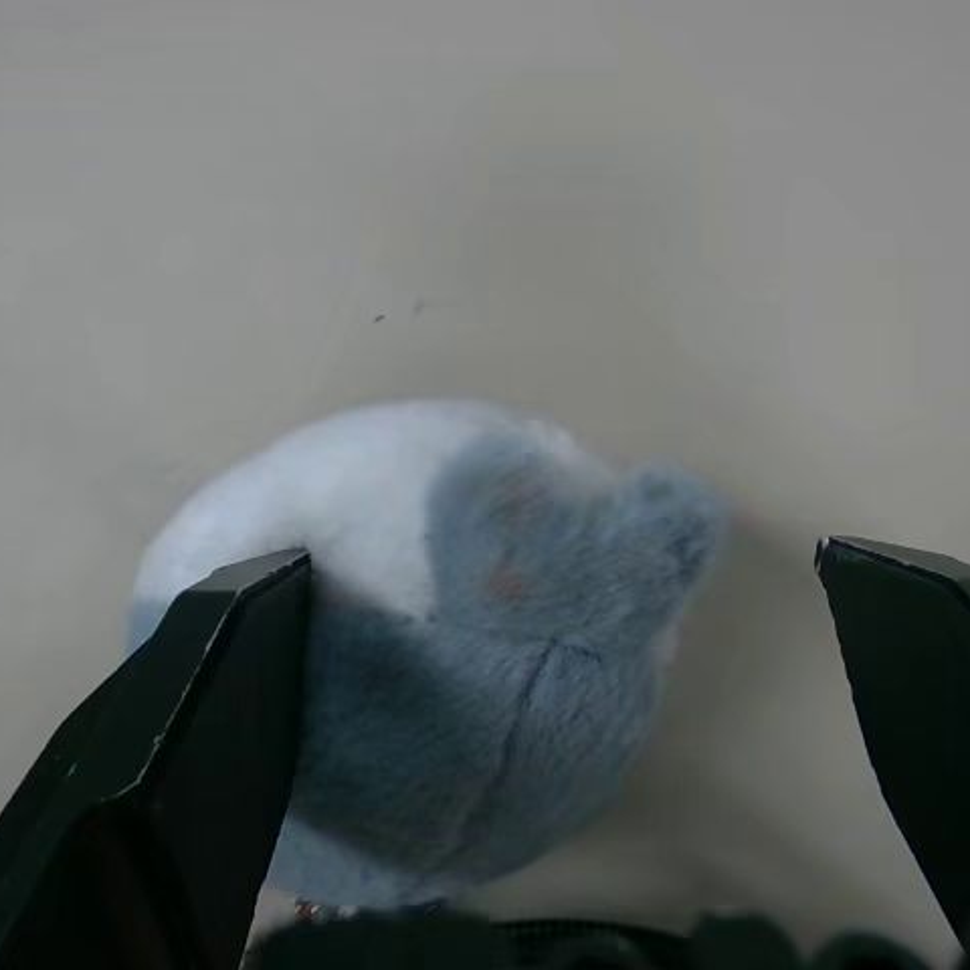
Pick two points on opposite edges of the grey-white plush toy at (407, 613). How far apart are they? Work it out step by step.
Actual size ≈ 6.2 cm
Edges: (302, 897), (485, 404)
Apparent size = sqrt((485 - 302)^2 + (897 - 404)^2) = 526 px
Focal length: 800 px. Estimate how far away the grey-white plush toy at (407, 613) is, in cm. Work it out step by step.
Distance = focal length * actual size / apparent size = 800 * 6.2 / 526 = 9.4 cm
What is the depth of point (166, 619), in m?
0.073
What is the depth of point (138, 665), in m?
0.068
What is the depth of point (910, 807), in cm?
8.2
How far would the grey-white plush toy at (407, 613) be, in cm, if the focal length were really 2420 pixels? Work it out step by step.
Distance = focal length * actual size / apparent size = 2420 * 6.2 / 526 = 28.5 cm
